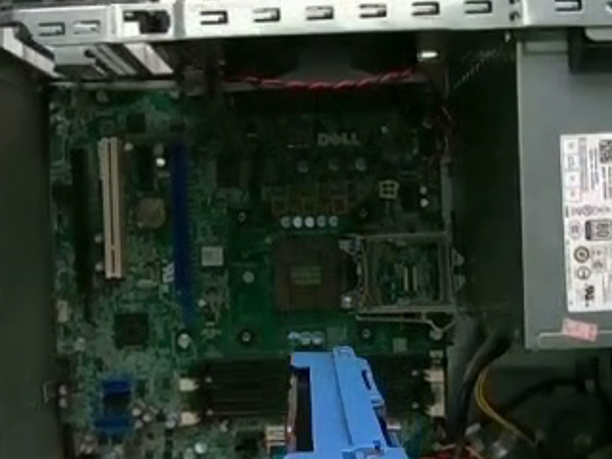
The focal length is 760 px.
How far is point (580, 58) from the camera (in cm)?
32.3
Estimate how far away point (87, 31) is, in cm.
31.4
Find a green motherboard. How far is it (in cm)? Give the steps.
Location: (245, 228)
Endpoints: (56, 277), (454, 275)
Size in the image = sqrt((454 - 56)^2 + (277 - 275)^2) = 398 px
True size ≈ 24.4 cm
Depth = focal length * true size / size in the image = 760 * 24.4 / 398 = 46.6 cm
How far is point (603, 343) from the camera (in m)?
0.329
